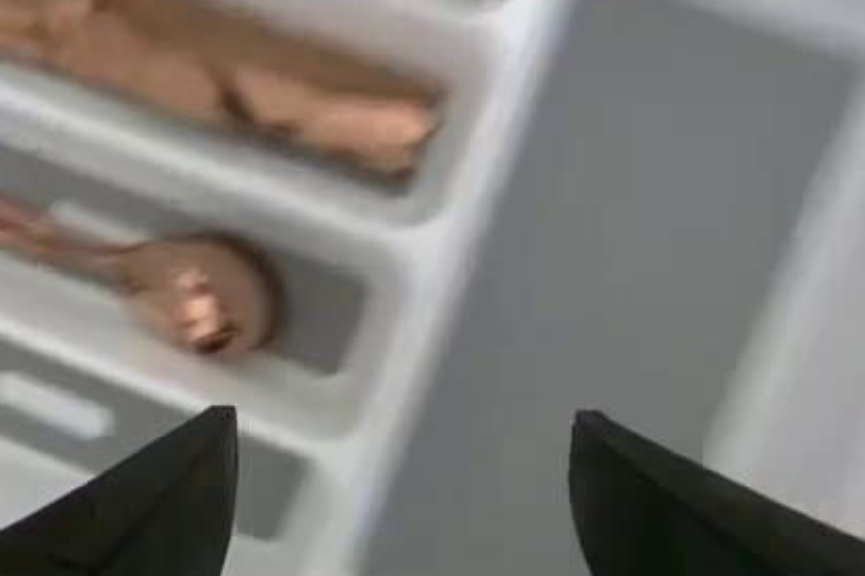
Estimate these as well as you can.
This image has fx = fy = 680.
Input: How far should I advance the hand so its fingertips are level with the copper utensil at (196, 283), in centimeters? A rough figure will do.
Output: 9 centimeters
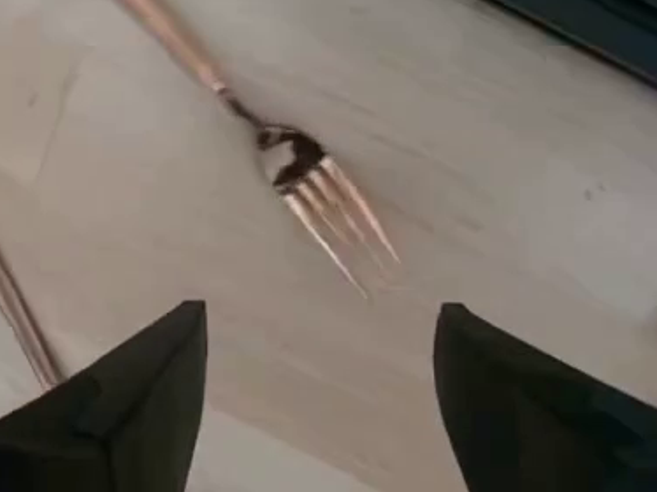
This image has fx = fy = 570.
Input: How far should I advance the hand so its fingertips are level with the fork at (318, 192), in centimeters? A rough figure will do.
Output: 8 centimeters
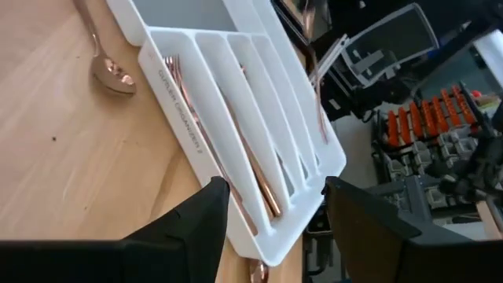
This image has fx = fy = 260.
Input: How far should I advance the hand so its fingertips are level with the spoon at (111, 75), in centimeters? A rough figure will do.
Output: 14 centimeters
